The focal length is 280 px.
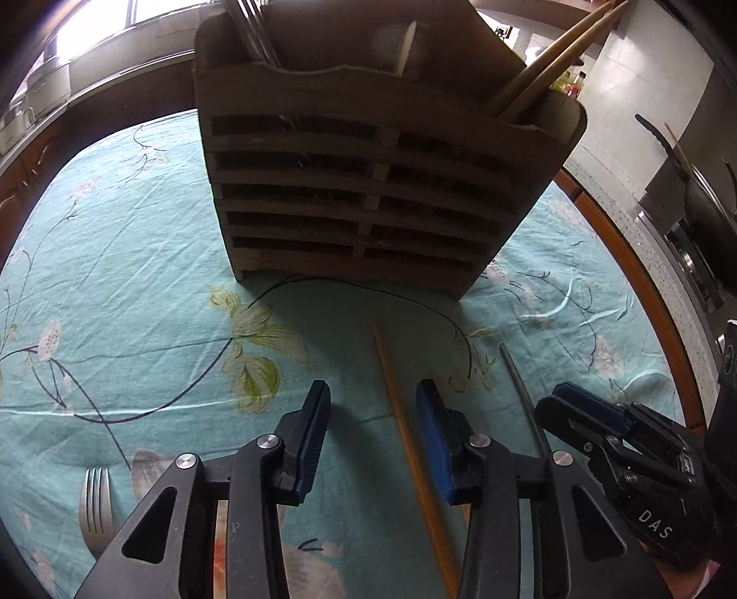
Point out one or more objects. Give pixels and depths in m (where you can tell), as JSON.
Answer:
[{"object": "fork", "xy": [94, 502]}, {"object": "teal floral tablecloth", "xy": [137, 276], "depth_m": 0.144}, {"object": "wok", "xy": [700, 194]}, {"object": "wooden chopstick", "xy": [406, 428], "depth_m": 0.138}, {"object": "slatted wooden utensil holder", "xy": [368, 194], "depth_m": 0.118}]

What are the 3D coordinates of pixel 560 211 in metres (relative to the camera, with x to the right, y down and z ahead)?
(0.261, -0.144, 0.330)

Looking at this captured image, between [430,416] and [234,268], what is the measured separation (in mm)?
130

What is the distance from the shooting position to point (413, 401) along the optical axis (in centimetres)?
14.7

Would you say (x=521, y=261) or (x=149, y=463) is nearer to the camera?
(x=149, y=463)

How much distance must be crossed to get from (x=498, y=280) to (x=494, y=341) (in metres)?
0.06

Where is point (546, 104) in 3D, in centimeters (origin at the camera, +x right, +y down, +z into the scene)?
(8.2, -9.9, 9.2)

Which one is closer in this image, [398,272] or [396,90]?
[396,90]

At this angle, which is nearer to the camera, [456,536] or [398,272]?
[456,536]

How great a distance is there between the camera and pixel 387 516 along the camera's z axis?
0.11 metres

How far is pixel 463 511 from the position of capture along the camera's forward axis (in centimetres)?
11.9

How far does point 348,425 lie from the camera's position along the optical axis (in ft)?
0.44

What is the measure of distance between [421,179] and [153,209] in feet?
0.69

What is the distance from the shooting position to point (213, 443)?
0.11 metres

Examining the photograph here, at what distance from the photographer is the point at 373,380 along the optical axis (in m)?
0.15

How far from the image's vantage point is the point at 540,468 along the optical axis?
70 mm

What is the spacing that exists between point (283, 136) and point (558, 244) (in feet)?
0.99

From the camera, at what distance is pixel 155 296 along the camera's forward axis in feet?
0.46
